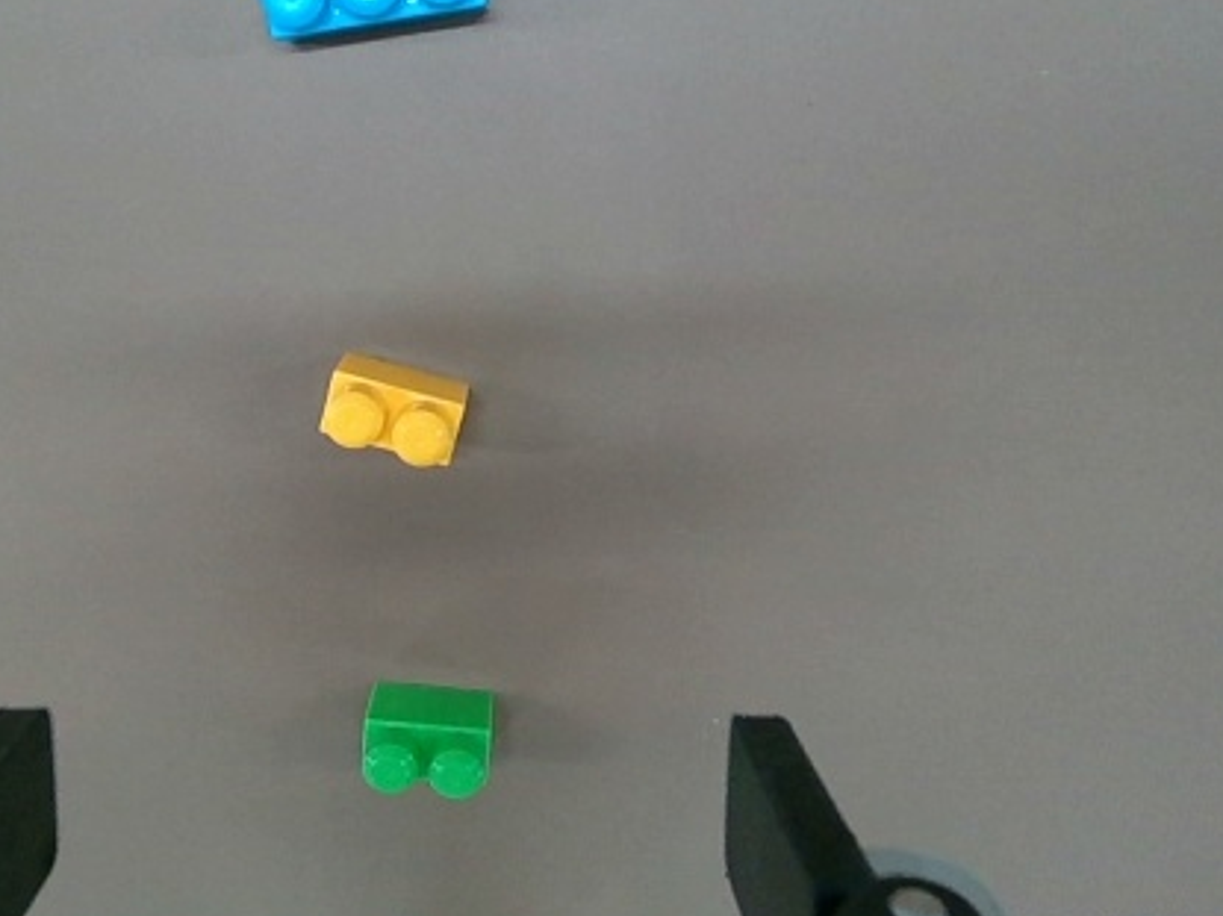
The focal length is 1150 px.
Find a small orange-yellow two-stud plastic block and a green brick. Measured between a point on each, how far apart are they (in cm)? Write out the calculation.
Small orange-yellow two-stud plastic block: at (384, 404), depth: about 51.8 cm
Green brick: at (422, 734), depth: about 55.8 cm
Gap across the image: about 16.6 cm
Depth gap = 55.8 - 51.8 = 4.0 cm
Total distance = sqrt(gap across the image^2 + depth gap^2) = sqrt(16.6^2 + 4.0^2) = 17.1 cm
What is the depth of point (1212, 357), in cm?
54.0
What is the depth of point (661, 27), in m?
0.519
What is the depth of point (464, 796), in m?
0.554
